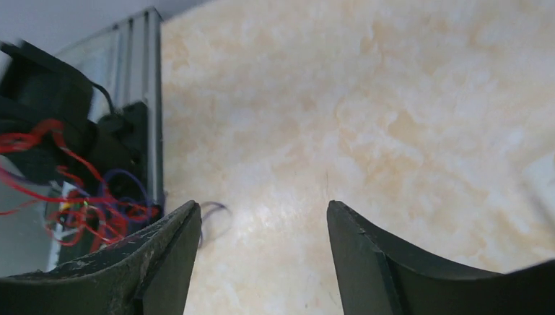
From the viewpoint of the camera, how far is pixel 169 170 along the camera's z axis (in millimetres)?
337

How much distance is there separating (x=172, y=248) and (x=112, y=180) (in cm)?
25.7

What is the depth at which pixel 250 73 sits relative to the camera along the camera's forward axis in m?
0.370

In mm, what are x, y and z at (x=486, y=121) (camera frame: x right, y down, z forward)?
(171, -30, 256)

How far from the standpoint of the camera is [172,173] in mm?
333

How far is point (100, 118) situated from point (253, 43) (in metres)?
0.216

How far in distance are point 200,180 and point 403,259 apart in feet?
0.859

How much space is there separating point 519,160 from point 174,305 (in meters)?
0.257

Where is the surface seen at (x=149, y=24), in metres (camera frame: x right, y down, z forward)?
(-0.204, -0.212, 0.496)

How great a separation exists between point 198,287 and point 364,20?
12.84 inches

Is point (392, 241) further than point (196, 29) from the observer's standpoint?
No

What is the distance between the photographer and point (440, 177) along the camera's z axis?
246 mm

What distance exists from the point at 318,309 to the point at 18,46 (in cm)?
29.8

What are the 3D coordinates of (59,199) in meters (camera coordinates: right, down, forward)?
(-0.244, 0.047, 0.341)

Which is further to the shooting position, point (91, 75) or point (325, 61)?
point (91, 75)

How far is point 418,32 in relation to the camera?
323 mm

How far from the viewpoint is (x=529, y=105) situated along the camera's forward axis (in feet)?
0.826

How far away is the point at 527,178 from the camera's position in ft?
0.669

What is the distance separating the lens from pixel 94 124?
0.997 ft

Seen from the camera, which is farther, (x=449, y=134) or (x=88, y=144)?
(x=88, y=144)

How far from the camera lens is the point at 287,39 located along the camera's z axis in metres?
0.379

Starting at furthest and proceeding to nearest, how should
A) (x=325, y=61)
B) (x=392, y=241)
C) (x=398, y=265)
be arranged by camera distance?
1. (x=325, y=61)
2. (x=392, y=241)
3. (x=398, y=265)

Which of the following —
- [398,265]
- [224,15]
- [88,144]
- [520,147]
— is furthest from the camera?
[224,15]
